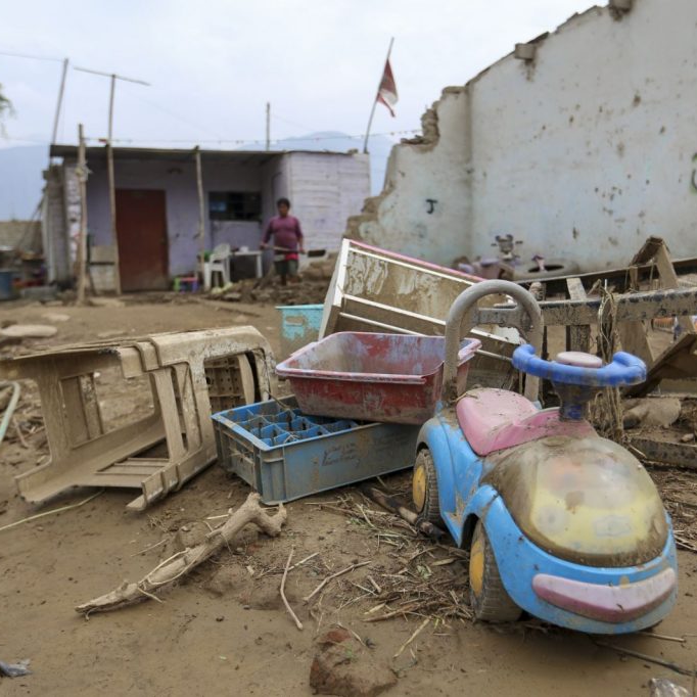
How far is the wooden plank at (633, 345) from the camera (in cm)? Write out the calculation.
Edges: (640, 319), (647, 368)
Actual size ≈ 29.3 cm
Size in the image = √((647 - 640)² + (368 - 319)²) = 49 px
Focal length ≈ 620 px
Distance = focal length · actual size / size in the image = 620 · 29.3 / 49 = 370.7 cm
